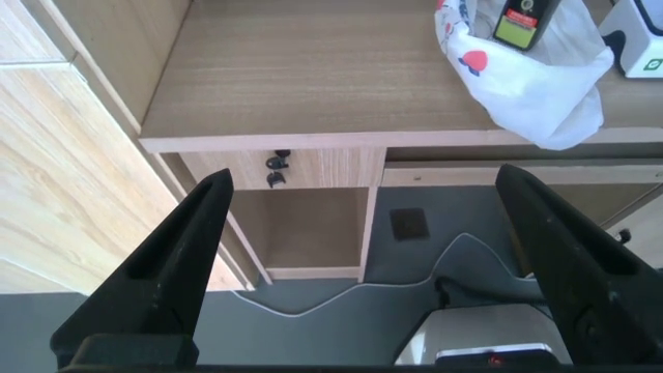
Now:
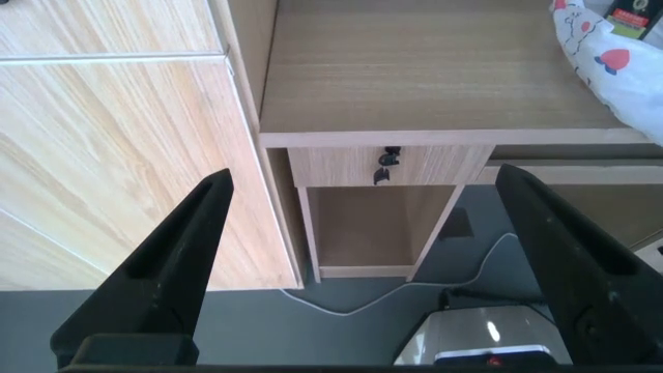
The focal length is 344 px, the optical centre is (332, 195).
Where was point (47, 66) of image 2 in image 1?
out of view
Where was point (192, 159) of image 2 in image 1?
[82, 164]
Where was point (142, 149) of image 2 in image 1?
[28, 155]
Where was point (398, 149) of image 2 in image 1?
[287, 153]
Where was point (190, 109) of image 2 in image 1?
[58, 115]
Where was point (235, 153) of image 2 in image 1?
[123, 158]
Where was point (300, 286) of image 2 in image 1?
[250, 288]
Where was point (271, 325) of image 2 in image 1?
[220, 327]
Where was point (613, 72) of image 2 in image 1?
[476, 73]
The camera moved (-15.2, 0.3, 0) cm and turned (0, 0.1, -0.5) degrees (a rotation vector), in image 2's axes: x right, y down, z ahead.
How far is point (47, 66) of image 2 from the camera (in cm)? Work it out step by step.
Same point in image 1: out of view, so can't triangulate
Depth by eye ≈ 33.7 cm
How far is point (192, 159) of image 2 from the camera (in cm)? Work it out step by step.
Same point in image 1: (82, 164)
Lens distortion: small
Corrected for the turn = (82, 164) rotated by (0, -0.1, 0.5) degrees = (81, 162)
Disparity in x = 81 - 192 = -111 px
Pixels from centre = 81 - 332 = -251 px
Depth = (focal length * move right - pixels from centre * move ahead) / disparity = (344 * (-15.2) - (-251) * 0) / (-111) = (-5228.8 - 0) / (-111) = -5228.8 / (-111) = 47.1 cm
